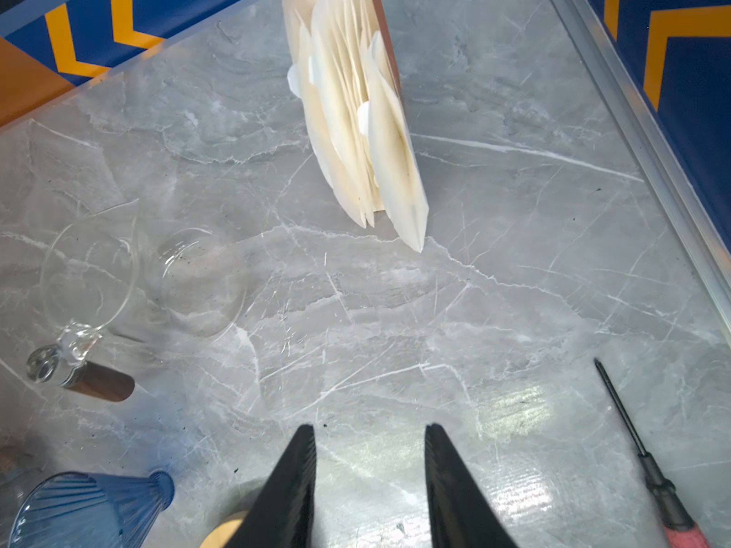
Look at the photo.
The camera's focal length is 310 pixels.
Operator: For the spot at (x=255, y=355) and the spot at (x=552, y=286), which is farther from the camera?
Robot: spot at (x=255, y=355)
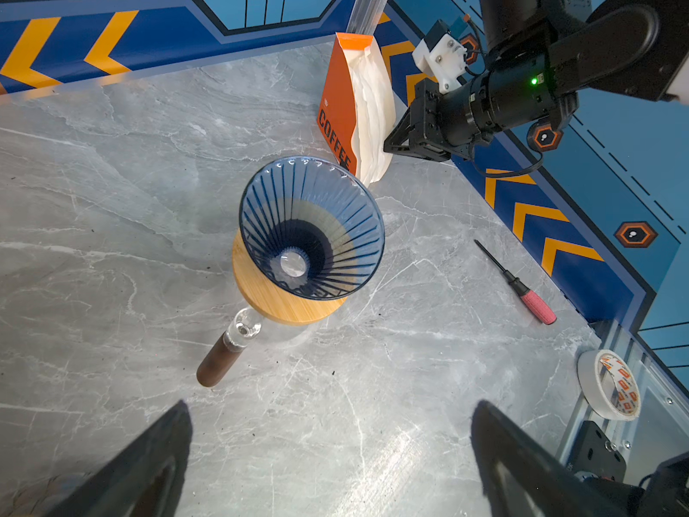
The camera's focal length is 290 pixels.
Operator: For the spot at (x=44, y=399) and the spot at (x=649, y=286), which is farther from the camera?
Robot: spot at (x=649, y=286)
